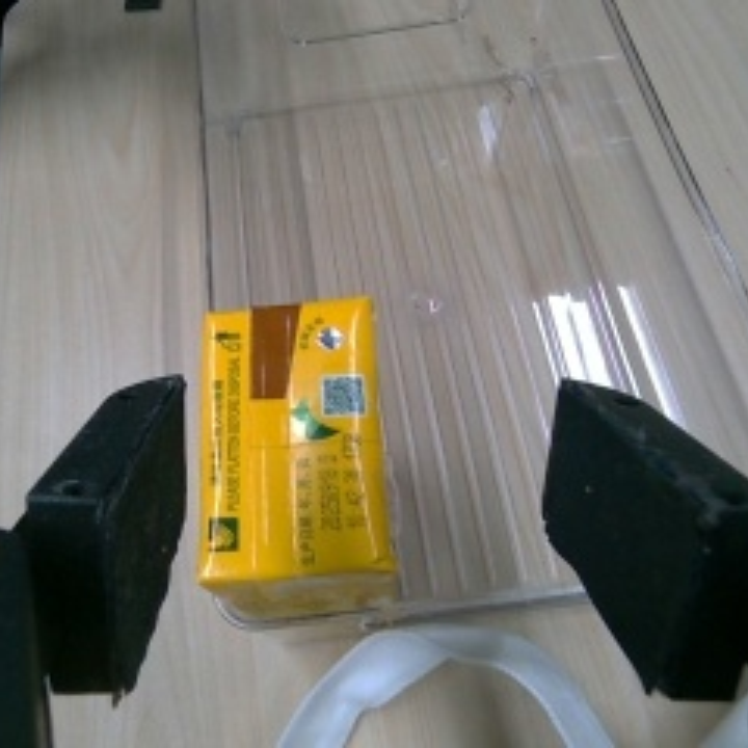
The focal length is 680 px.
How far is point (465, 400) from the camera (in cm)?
26.8
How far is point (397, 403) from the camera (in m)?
0.270
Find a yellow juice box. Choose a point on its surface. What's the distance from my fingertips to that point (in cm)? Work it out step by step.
Where the fingertips would meet: at (355, 413), depth ≈ 11.2 cm
Yellow juice box: at (294, 562), depth ≈ 13.5 cm
Ahead = object depth - fingertip depth = 13.5 - 11.2 = 2.3 cm
Right of the fingertips ≈ -1.0 cm
Down from the fingertips ≈ 3.1 cm
Straight-line distance = sqrt(ahead^2 + right^2 + down^2) = sqrt(2.3^2 + (-1.0)^2 + 3.1^2) = 4.0 cm
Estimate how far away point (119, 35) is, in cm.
38.1
